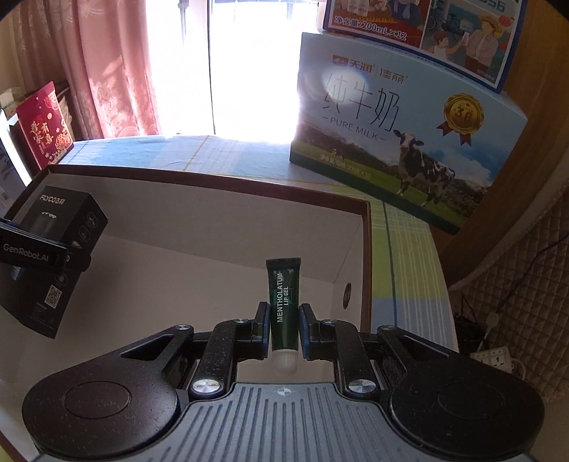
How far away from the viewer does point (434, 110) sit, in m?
0.228 metres.
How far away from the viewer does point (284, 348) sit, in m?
0.116 metres.
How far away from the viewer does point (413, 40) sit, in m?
0.205 metres.
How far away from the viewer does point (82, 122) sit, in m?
1.093 metres.
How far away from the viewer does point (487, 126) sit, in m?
0.201 metres.
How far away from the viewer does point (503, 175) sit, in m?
0.428 metres.
